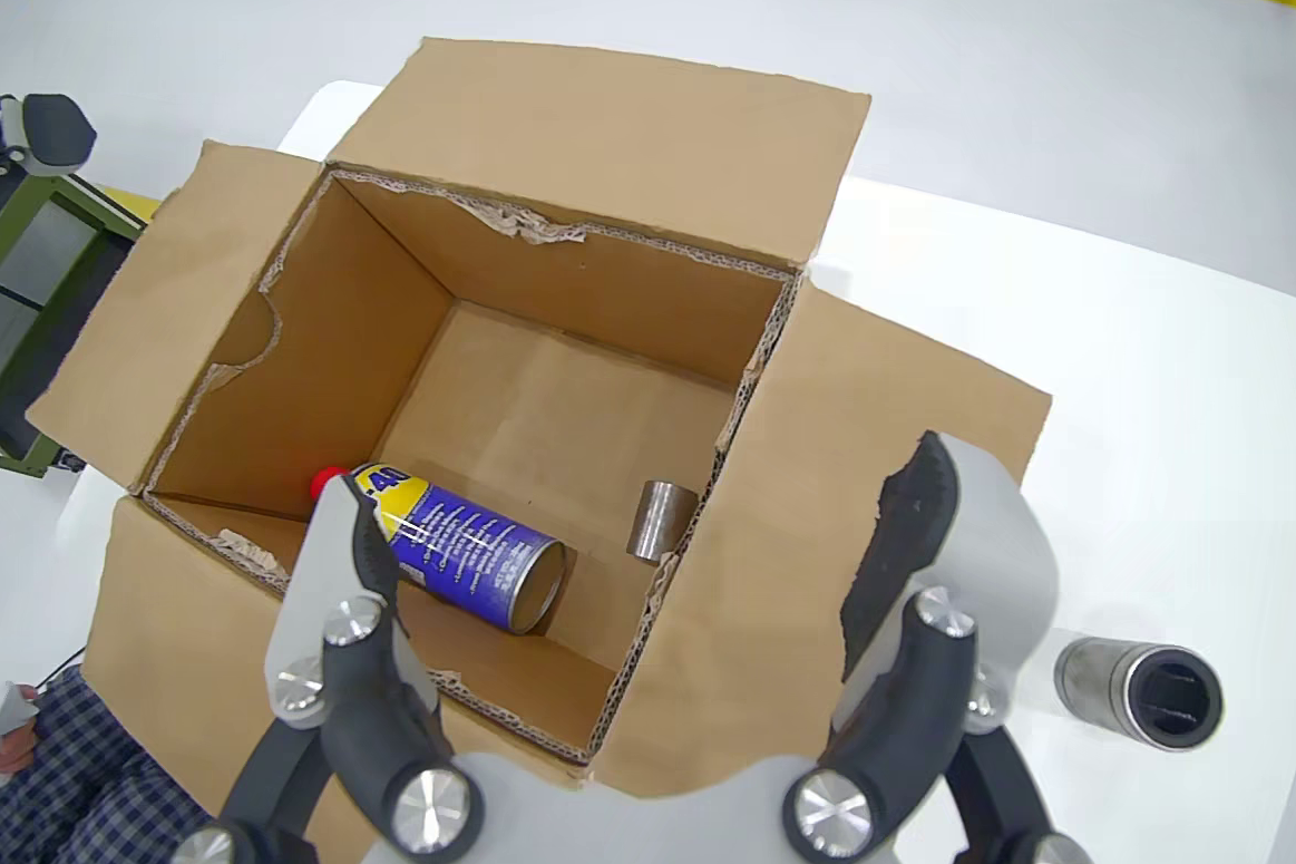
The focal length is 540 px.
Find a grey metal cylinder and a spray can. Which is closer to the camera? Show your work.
Grey metal cylinder: at (1152, 693), depth ≈ 24.8 cm
Spray can: at (469, 554), depth ≈ 33.3 cm
Depths: 24.8 < 33.3
Answer: grey metal cylinder
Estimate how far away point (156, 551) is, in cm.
27.2
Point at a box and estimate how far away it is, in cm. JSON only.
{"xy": [538, 289], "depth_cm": 37.0}
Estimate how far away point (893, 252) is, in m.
0.40
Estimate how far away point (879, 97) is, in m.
1.18
